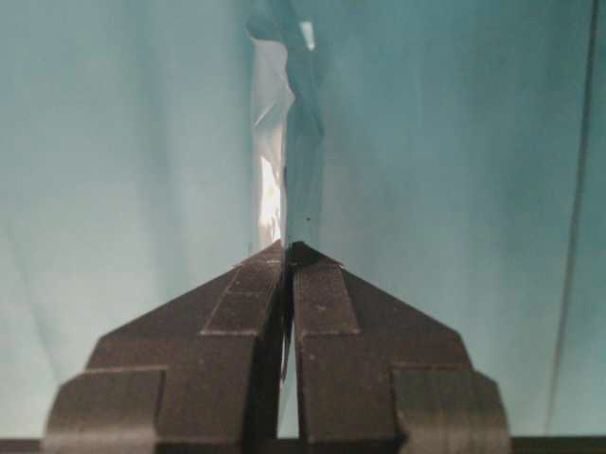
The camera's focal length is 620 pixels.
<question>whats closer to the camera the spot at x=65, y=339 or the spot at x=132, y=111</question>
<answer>The spot at x=132, y=111 is closer to the camera.</answer>
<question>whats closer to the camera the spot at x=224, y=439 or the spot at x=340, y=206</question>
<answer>The spot at x=224, y=439 is closer to the camera.</answer>
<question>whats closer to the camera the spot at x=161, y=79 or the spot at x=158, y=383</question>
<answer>The spot at x=158, y=383 is closer to the camera.</answer>
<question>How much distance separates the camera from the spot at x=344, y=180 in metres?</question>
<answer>It's about 0.350 m away.</answer>
